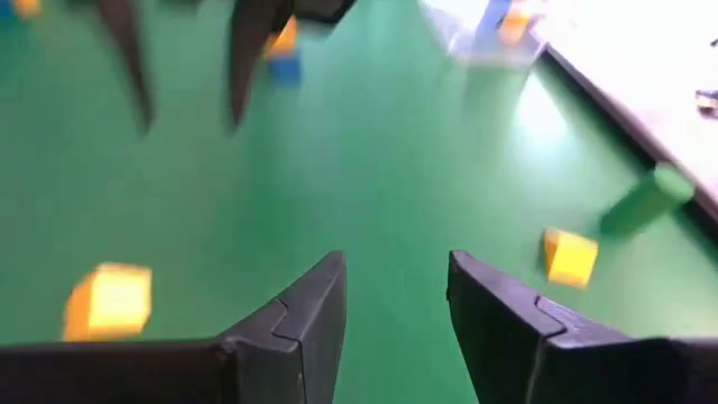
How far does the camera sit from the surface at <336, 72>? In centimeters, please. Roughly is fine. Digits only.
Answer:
39
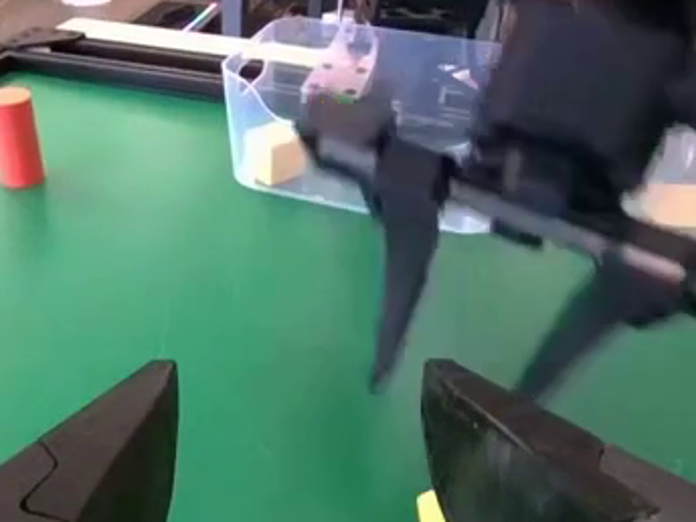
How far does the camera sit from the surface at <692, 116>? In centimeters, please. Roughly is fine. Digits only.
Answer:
20
